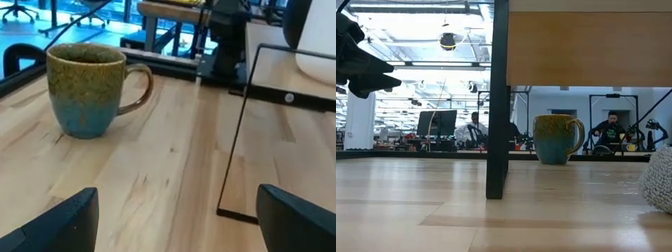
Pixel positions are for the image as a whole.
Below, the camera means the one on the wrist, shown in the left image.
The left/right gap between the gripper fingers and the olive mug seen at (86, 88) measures 8.6 centimeters left.
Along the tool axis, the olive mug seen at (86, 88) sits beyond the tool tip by 30.3 centimeters.
